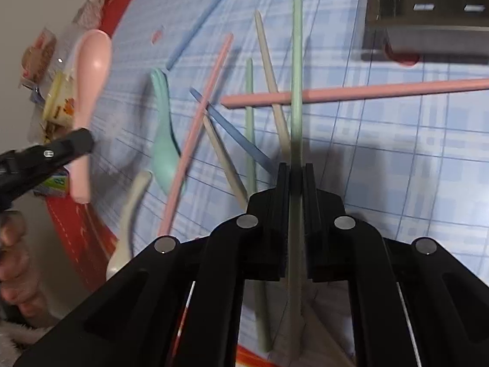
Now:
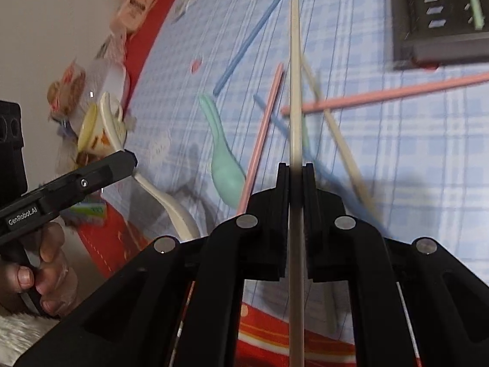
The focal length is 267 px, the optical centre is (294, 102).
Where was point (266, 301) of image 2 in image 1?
hidden
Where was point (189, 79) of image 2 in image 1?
[149, 50]
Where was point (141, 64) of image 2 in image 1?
[112, 31]
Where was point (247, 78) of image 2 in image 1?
[200, 53]
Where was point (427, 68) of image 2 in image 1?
[404, 61]
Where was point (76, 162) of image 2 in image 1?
[45, 129]
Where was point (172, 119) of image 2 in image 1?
[128, 92]
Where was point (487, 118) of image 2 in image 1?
[471, 136]
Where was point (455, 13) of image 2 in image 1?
out of view
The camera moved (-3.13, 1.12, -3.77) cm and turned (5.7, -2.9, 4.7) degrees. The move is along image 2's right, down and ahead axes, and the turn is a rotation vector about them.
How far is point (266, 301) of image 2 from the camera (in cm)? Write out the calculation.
Same point in image 1: hidden, so can't triangulate
Estimated depth ≈ 18.1 cm
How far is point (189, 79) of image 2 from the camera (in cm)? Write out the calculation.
Same point in image 1: (149, 50)
Lens distortion: too large to triangulate
Estimated depth ≈ 38.3 cm
